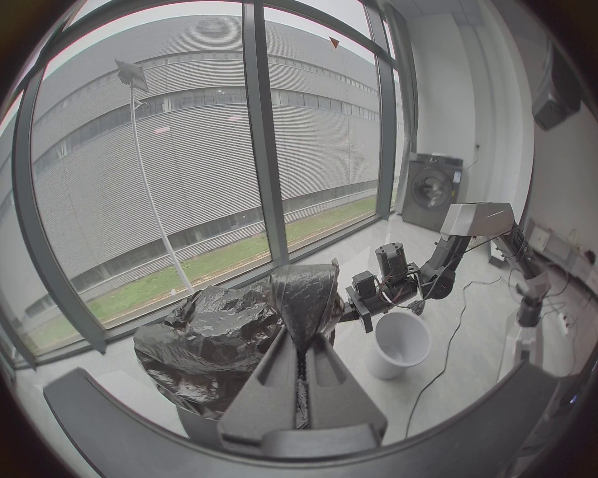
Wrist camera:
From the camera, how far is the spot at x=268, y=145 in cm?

78.7

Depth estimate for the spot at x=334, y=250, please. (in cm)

135.6

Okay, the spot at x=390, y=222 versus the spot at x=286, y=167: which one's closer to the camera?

spot at x=286, y=167

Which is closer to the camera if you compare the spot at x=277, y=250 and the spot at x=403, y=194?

spot at x=277, y=250

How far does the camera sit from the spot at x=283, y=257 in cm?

112.2

